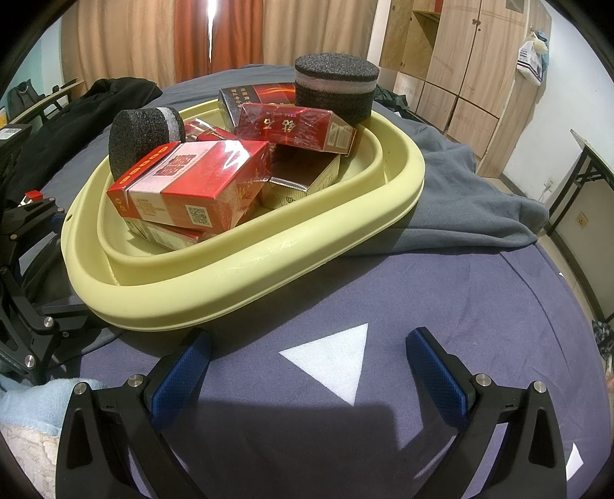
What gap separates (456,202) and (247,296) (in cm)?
18.4

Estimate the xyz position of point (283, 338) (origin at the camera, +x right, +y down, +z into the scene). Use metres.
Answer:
(-0.012, 0.038, 0.115)

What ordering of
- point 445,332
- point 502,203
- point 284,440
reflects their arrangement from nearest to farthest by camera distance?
1. point 284,440
2. point 445,332
3. point 502,203

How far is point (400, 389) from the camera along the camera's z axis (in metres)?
0.101

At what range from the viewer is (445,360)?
79 millimetres

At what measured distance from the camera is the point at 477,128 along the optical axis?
1.064 m

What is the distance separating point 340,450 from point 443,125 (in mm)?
1889

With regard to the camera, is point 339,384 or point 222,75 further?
point 222,75

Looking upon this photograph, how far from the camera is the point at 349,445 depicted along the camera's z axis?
8.4 cm

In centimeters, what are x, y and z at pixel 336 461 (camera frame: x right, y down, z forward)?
(1.3, 8.9, 7.8)

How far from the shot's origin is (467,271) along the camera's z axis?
0.473 feet

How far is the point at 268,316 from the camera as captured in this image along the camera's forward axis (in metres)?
0.121

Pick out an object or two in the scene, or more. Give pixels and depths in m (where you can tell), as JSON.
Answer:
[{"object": "dark blue sheet", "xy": [403, 292], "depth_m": 0.133}, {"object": "black garment", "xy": [95, 104]}, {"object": "grey garment", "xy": [472, 207], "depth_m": 0.168}, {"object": "bed", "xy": [441, 307], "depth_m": 0.128}, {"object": "yellow basin", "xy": [245, 269], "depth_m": 0.081}]

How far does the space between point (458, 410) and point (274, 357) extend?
0.085m

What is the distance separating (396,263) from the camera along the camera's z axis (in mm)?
145

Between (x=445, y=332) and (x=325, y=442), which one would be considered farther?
(x=445, y=332)

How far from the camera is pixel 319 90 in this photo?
0.445 ft

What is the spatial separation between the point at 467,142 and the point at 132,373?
1826 millimetres
